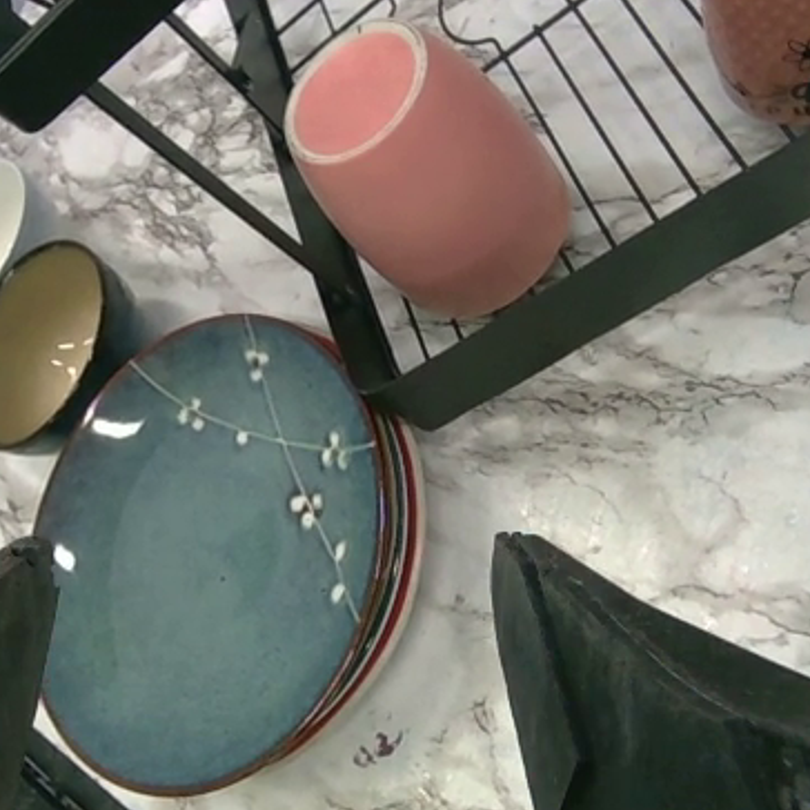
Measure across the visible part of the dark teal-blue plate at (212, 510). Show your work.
True span ≈ 20.8 cm
Edges: (211, 319), (211, 788)
Span in pixels = 788 − 319 = 469 px
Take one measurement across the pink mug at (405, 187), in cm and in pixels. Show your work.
True span ≈ 7.4 cm
Edges: (348, 239), (505, 98)
Span in pixels = √((505 − 348)² + (239 − 98)²) = 211 px
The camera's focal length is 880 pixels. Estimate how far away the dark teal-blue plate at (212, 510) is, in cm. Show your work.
Distance = focal length × true span ÷ span in pixels = 880 × 20.8 ÷ 469 = 39.0 cm
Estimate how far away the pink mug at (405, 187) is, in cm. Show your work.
Distance = focal length × true span ÷ span in pixels = 880 × 7.4 ÷ 211 = 30.9 cm
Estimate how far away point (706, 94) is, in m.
0.363
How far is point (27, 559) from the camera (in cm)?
13.3
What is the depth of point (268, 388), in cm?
39.6
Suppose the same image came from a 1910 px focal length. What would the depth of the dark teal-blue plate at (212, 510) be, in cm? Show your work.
Distance = focal length × true span ÷ span in pixels = 1910 × 20.8 ÷ 469 = 84.7 cm
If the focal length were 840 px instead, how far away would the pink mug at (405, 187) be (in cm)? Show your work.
Distance = focal length × true span ÷ span in pixels = 840 × 7.4 ÷ 211 = 29.5 cm
